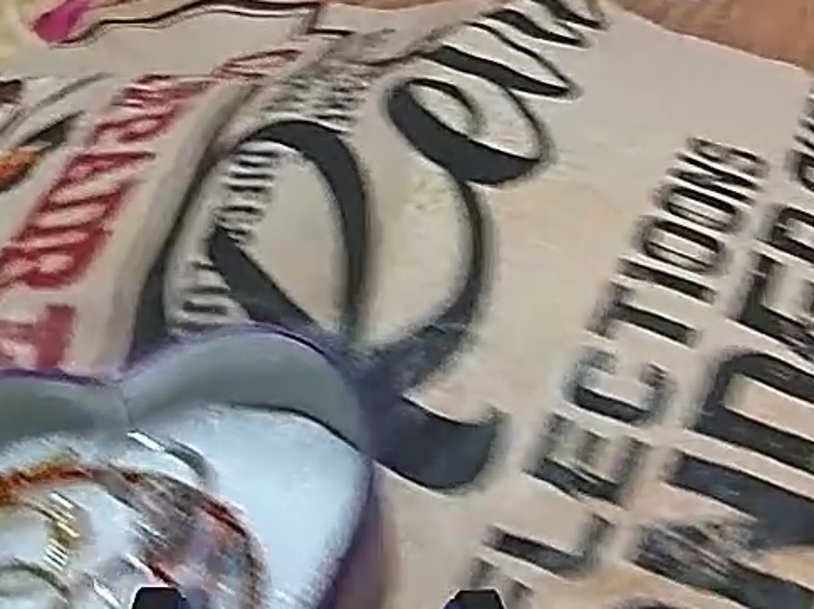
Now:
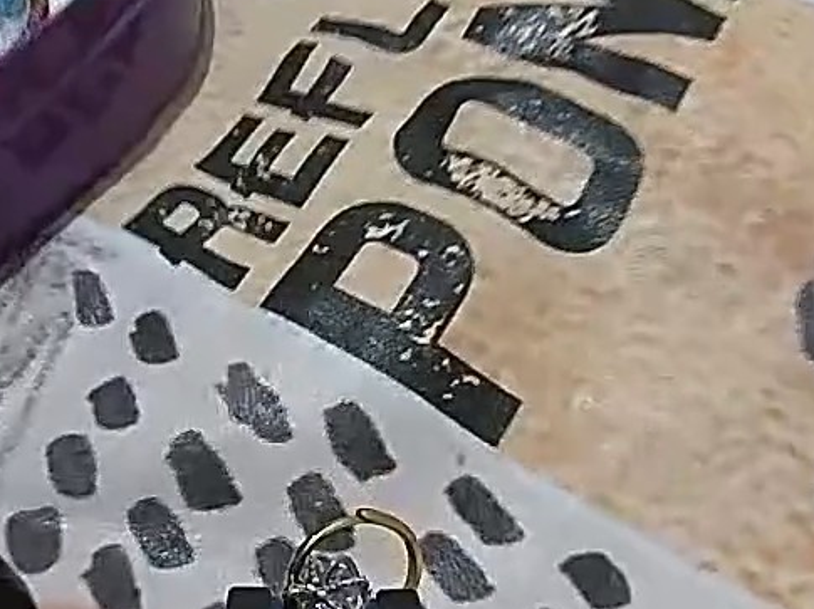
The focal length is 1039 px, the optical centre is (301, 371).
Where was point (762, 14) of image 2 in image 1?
out of view
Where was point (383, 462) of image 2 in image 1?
out of view
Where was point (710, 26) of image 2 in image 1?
out of view
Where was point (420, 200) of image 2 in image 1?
out of view
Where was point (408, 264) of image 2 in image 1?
out of view
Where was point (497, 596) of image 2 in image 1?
out of view
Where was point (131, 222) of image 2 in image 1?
out of view
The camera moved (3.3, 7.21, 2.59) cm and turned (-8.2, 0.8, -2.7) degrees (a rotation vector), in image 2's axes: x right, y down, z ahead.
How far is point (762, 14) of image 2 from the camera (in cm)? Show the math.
Match in image 1: out of view, so can't triangulate
Depth ≈ 17.1 cm
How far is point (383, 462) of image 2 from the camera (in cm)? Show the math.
Match in image 1: out of view, so can't triangulate
Depth ≈ 14.6 cm
